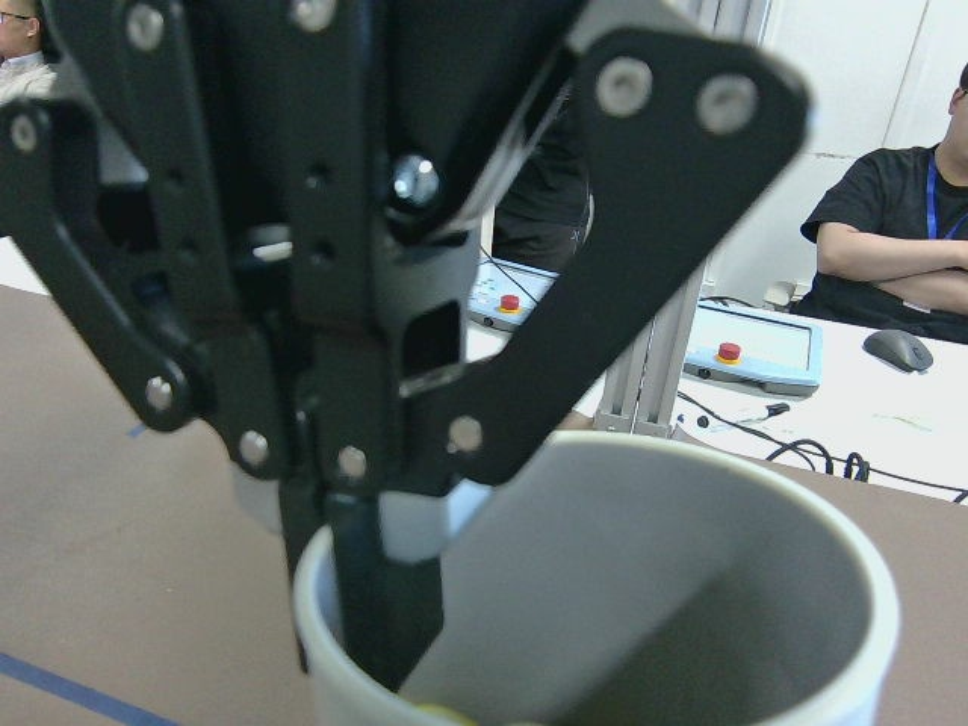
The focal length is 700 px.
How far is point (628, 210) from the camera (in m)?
0.080
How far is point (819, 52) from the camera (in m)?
2.094
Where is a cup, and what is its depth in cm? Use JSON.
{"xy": [643, 581], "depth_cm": 15.2}
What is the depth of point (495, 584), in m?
0.150
